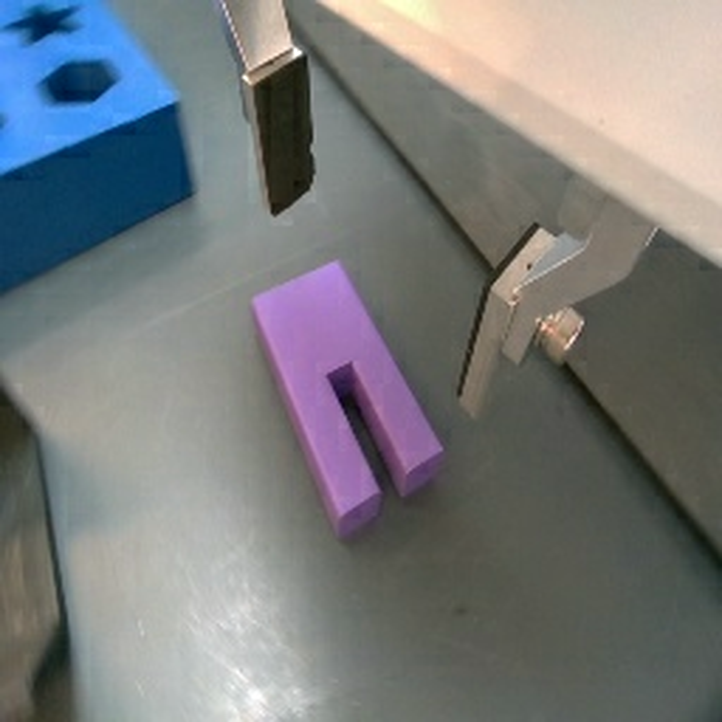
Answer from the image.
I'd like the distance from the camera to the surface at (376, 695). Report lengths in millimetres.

167

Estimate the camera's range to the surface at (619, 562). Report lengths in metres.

0.195

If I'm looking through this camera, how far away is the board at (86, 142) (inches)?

9.3

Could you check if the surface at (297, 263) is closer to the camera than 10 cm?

no

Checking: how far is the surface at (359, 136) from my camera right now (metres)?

0.337

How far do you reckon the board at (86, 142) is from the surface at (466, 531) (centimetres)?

24.8

